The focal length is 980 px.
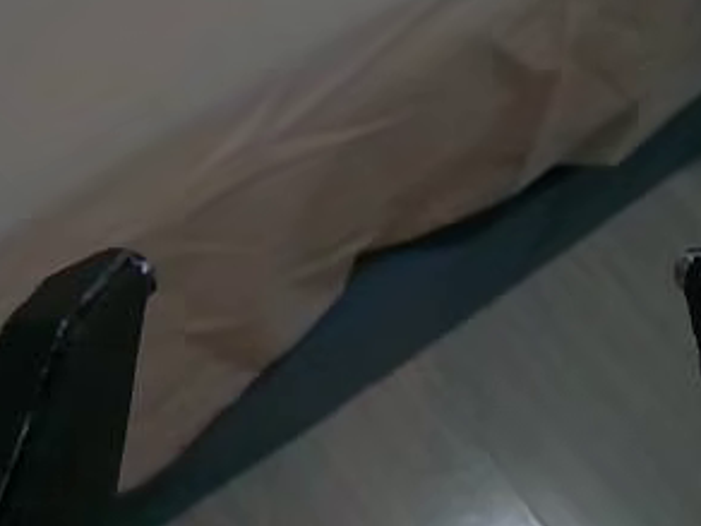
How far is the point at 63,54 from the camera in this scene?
18.24 inches

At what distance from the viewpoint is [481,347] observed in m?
0.880

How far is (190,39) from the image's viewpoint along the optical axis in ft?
1.520

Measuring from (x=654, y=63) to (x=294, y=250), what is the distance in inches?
10.03

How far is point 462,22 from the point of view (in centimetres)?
45.3

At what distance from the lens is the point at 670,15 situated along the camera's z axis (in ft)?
1.831

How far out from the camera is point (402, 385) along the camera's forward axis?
2.842 feet

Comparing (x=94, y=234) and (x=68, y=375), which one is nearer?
(x=68, y=375)

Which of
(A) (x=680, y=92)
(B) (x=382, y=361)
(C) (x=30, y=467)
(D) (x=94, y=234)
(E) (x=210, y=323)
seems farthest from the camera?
(B) (x=382, y=361)

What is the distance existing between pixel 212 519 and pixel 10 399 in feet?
2.562

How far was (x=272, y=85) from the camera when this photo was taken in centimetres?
45.0

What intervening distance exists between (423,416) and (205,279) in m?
0.415

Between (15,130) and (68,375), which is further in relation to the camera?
(15,130)

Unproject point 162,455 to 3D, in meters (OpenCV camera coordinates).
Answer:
(-0.108, 0.108, 0.569)

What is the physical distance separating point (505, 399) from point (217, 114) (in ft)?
1.619

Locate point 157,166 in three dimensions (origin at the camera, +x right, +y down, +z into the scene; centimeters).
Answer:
(-8.7, -4.4, 43.9)

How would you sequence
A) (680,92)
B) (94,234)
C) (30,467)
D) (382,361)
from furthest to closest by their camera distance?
(382,361)
(680,92)
(94,234)
(30,467)

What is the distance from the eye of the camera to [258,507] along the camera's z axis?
2.731ft

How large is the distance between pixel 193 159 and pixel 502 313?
502 millimetres

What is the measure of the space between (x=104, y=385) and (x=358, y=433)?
2.512 feet

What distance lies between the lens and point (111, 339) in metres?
0.102

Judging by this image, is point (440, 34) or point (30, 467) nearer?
point (30, 467)

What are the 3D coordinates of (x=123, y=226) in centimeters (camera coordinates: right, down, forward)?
(-9.9, -1.6, 42.8)
